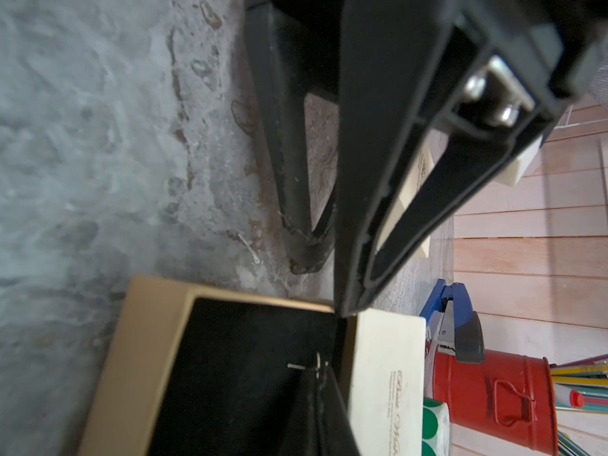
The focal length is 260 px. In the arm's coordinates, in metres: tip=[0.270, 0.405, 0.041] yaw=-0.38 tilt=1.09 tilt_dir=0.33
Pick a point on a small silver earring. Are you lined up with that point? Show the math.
Small silver earring: pixel (296, 367)
Where the gripper would land if lowered vertically: (268, 368)
Offset right in the image: about -0.008 m (as if seen from straight overhead; perspective puts the point's pixel right of the landing spot)
Offset up in the image: about 0.007 m
Image right, in the arm's axes = (cos(yaw), sin(yaw)) = (cos(-0.38), sin(-0.38)) = (0.929, -0.371)
Image up, in the arm's axes = (-sin(yaw), cos(yaw)) = (0.371, 0.929)
Move = offset right * image right + offset up * image up = -0.008 * (0.929, -0.371) + 0.007 * (0.371, 0.929) = (-0.005, 0.009) m
Goal = tip + move = (0.270, 0.405) + (-0.005, 0.009) = (0.265, 0.414) m
Distance to move = sqrt((-0.005)^2 + 0.009^2) = 0.010 m
Lined up (within 0.02 m)? 0.010 < 0.02, so yes
